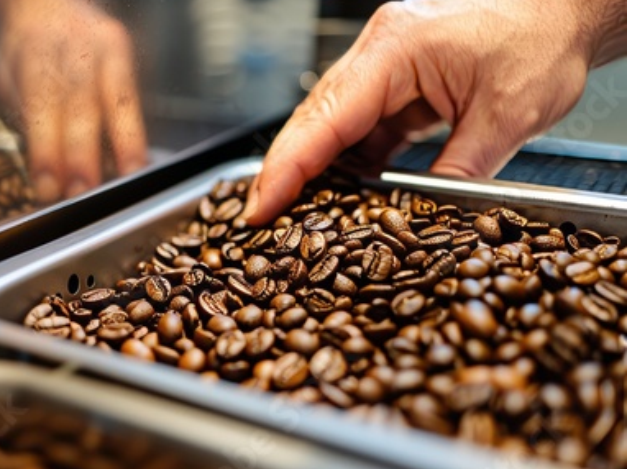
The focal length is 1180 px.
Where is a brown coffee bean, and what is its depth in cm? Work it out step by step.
Pixel: (470, 396)
Edge pixels: (447, 402), (494, 391)
Span in the image = √((494 − 447)² + (402 − 391)²) = 48 px
Actual span ≈ 1.0 cm
Distance from the camera = focal length × actual span ÷ span in the image = 1180 × 1.0 ÷ 48 = 24.6 cm
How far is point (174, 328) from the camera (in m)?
0.283
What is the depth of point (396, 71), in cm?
35.3
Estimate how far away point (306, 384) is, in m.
0.264
